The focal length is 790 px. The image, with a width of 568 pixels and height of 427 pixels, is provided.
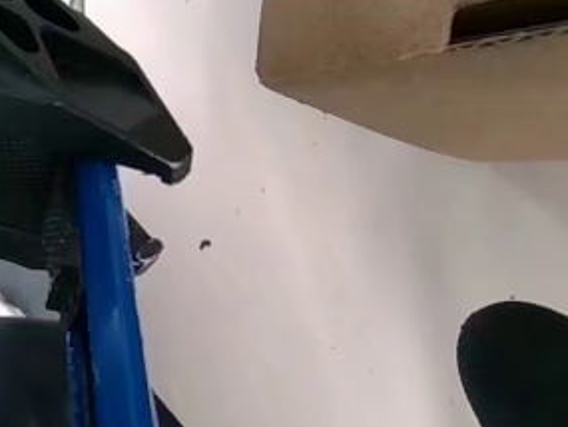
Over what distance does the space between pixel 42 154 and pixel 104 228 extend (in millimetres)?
16

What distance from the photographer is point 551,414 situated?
8.4 cm

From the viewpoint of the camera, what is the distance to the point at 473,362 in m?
0.100

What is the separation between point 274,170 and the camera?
0.696 ft

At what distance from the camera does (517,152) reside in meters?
0.158

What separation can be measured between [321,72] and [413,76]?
0.042ft

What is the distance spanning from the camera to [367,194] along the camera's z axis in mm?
193

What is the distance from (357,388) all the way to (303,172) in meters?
0.056

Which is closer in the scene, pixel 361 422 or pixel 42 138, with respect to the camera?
pixel 42 138

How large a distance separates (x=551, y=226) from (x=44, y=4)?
106 mm

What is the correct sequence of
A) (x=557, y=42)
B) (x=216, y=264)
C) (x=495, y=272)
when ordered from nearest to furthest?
(x=557, y=42), (x=495, y=272), (x=216, y=264)

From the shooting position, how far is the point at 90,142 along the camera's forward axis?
98mm

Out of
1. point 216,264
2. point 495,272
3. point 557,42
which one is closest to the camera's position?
point 557,42

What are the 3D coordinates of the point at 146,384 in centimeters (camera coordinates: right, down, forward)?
(-1.6, 2.0, 9.2)

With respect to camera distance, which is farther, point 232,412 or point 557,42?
point 232,412

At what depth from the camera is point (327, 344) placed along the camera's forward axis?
197 mm

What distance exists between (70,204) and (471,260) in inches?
3.82

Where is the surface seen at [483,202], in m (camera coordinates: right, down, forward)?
(0.041, -0.002, 0.173)

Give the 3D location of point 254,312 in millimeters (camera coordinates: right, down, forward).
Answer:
(-9, 26, 213)

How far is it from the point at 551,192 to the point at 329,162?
0.185ft

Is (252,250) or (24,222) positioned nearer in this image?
(24,222)

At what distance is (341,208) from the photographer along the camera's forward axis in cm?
19.7

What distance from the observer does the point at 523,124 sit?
13.3cm
